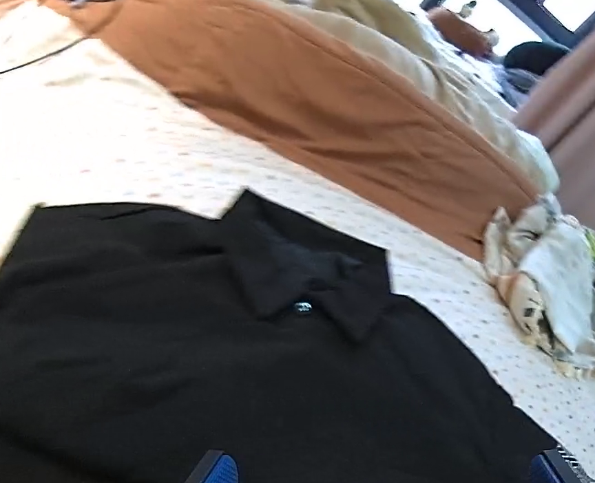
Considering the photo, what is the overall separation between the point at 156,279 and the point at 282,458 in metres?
0.162

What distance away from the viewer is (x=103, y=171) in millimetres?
402

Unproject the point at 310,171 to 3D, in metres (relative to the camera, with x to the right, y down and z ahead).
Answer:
(0.017, -0.099, 0.597)

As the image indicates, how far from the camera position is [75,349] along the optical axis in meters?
0.238

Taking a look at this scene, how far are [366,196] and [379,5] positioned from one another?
0.572 meters

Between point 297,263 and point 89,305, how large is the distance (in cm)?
20.5

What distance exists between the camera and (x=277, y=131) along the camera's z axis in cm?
61.5

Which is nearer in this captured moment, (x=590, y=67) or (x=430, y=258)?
(x=430, y=258)

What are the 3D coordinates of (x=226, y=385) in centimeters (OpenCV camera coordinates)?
(-5.2, 9.8, 28.1)

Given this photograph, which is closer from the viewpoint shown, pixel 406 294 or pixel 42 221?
pixel 42 221

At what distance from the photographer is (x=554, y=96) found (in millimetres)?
1214

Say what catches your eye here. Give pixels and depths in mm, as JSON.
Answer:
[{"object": "flowered bed sheet", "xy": [54, 150], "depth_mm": 388}, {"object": "collar", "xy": [308, 284], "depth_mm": 398}]

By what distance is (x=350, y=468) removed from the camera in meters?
0.273

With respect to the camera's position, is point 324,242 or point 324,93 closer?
point 324,242

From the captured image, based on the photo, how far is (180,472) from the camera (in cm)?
21.7

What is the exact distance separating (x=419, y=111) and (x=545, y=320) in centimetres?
39.6

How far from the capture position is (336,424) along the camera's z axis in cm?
29.9

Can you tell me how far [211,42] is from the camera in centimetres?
56.4
